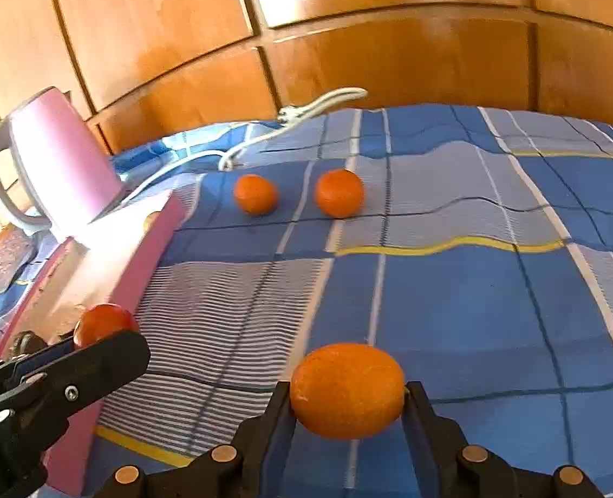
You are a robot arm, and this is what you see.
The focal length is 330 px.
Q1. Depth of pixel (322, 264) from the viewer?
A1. 22.5cm

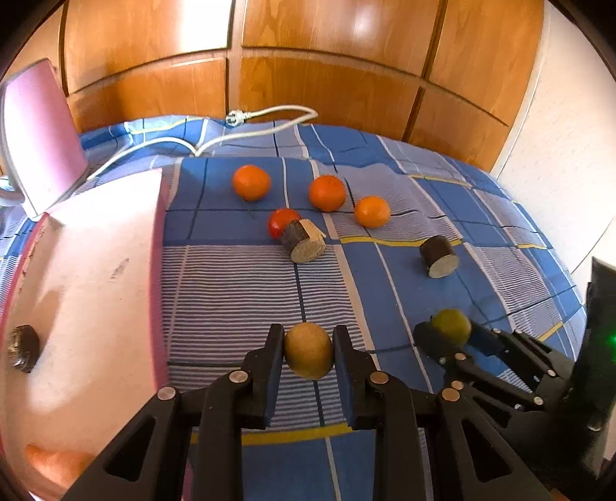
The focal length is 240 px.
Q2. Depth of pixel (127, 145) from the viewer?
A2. 32.8cm

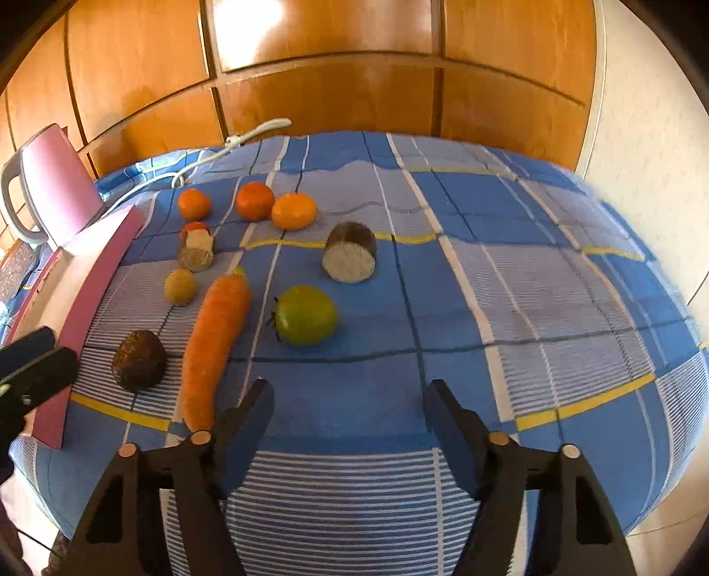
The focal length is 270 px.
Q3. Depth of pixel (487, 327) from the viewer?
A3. 14.6cm

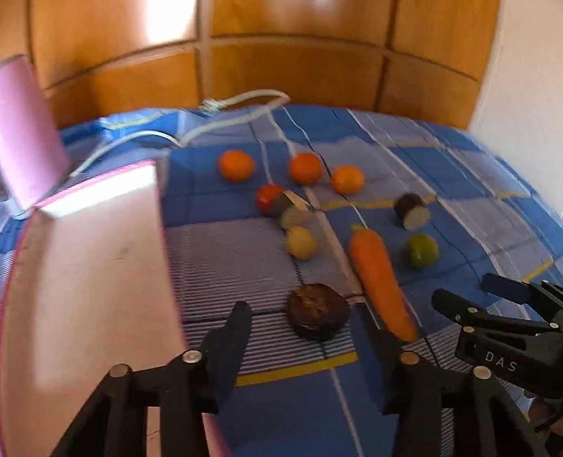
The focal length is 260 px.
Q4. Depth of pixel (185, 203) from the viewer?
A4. 26.4cm

